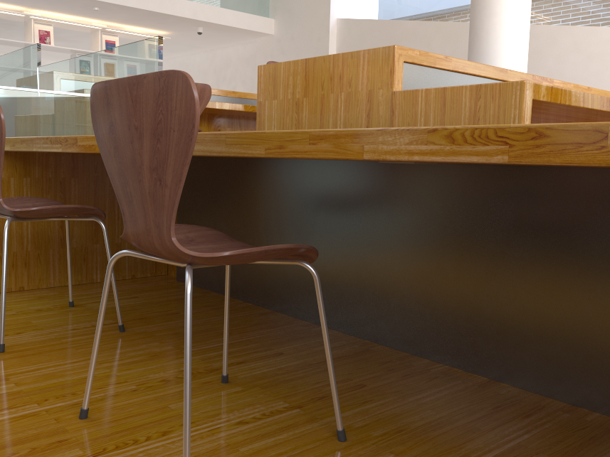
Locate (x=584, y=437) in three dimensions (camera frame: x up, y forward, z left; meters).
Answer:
(-0.43, 1.32, -0.58)

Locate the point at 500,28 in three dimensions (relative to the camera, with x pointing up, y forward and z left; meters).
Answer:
(1.43, 4.51, -1.39)

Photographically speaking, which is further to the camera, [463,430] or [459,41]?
[459,41]

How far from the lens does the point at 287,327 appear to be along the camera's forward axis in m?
2.10

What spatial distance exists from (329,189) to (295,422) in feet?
2.98

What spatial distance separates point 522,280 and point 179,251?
2.98 ft

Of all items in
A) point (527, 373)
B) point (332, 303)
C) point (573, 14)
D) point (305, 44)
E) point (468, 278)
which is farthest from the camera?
point (305, 44)

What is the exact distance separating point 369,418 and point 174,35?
8812 mm

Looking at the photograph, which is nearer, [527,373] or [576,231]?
[576,231]

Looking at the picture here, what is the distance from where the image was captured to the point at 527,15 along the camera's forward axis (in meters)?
4.56

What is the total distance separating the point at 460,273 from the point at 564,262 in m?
0.29

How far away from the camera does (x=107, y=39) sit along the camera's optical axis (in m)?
8.69

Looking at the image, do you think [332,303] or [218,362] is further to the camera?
[332,303]

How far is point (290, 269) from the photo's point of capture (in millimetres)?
2231

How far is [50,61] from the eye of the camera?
12.1 meters

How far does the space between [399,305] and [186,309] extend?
3.15 feet

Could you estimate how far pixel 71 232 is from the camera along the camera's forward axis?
2.62 m

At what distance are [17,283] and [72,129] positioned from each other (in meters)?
0.68

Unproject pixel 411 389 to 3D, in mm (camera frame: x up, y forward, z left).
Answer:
(-397, 1561, -262)

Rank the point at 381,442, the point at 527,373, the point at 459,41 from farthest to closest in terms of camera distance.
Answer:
the point at 459,41 > the point at 527,373 > the point at 381,442

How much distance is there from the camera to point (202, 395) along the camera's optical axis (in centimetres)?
147

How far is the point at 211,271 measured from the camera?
8.56ft

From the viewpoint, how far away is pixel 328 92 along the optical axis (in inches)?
93.8
